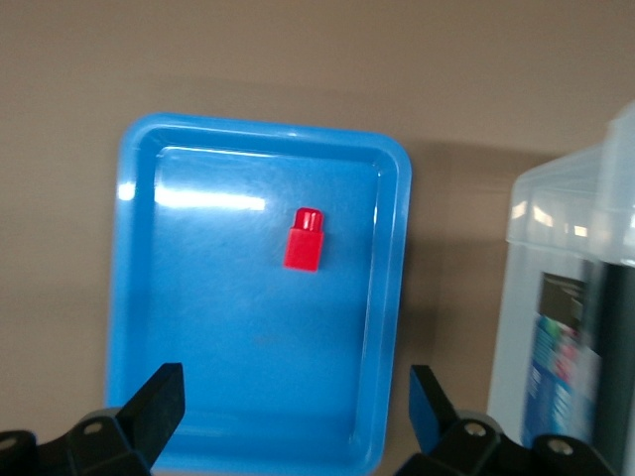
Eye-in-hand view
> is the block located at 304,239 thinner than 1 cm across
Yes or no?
no
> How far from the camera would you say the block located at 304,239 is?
34.8 cm
